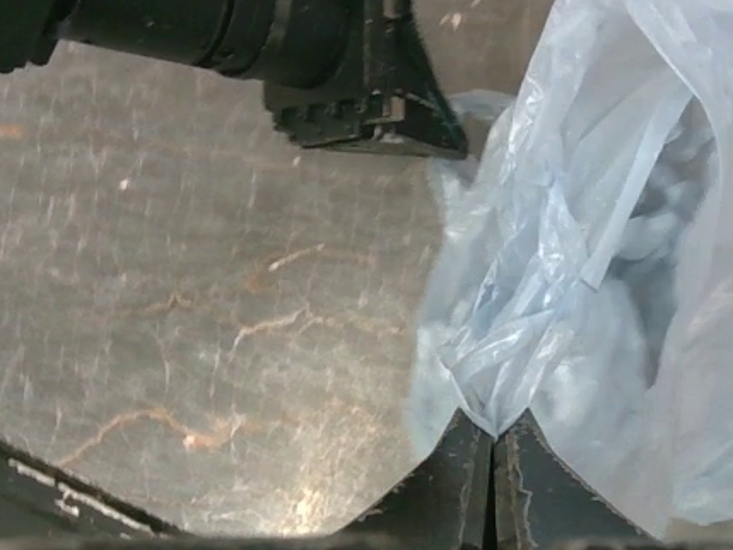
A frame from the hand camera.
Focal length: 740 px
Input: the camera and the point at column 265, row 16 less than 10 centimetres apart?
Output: no
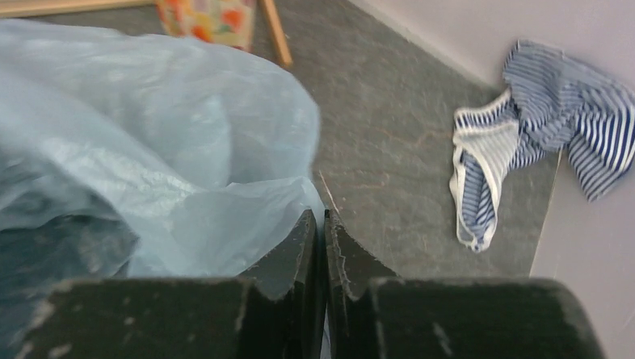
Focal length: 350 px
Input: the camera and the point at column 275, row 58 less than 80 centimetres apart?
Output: yes
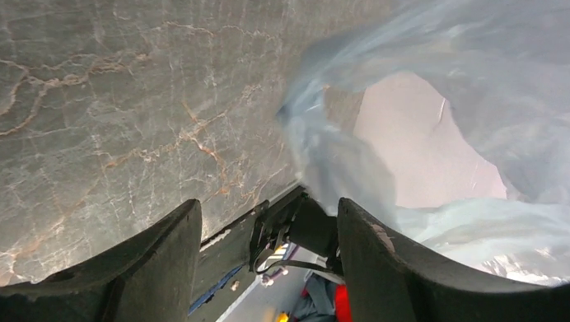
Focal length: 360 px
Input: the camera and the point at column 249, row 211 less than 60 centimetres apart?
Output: yes
